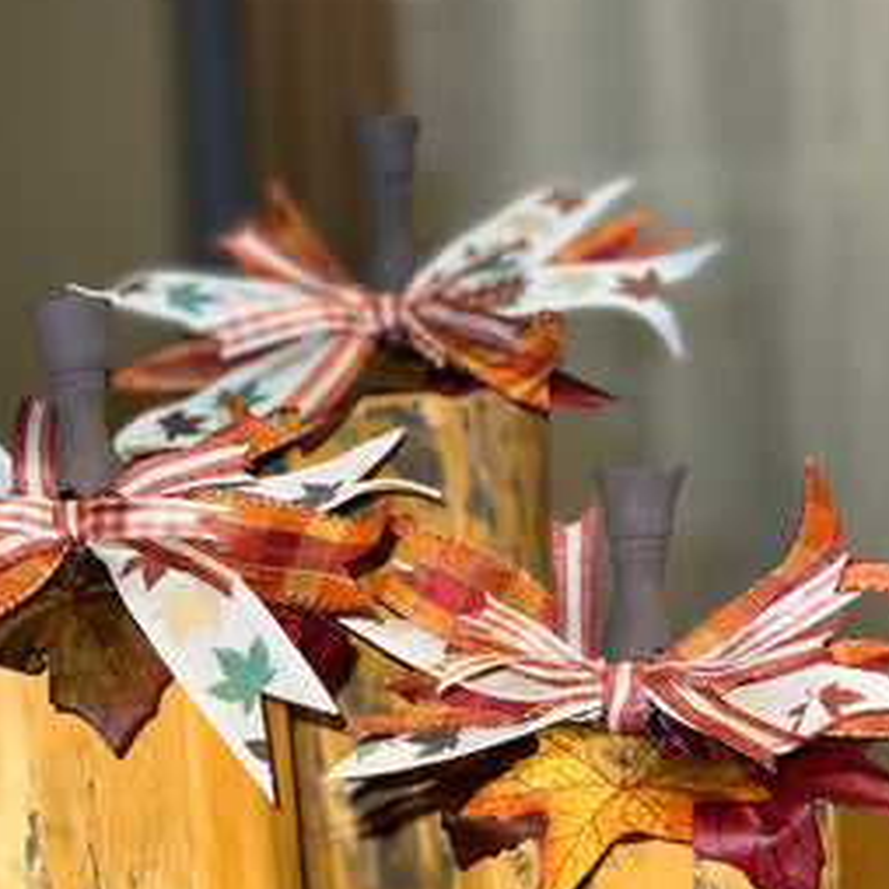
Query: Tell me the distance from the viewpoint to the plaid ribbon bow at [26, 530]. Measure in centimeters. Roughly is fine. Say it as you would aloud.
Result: Seventy-six centimetres
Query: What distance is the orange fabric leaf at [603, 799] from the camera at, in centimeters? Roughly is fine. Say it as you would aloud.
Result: Seventy-five centimetres
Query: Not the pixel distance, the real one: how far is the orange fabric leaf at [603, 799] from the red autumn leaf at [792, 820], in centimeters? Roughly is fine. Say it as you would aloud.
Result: Five centimetres
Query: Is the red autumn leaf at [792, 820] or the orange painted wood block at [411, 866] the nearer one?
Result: The red autumn leaf
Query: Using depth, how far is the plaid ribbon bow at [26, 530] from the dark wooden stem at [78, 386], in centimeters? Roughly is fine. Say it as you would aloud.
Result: Five centimetres
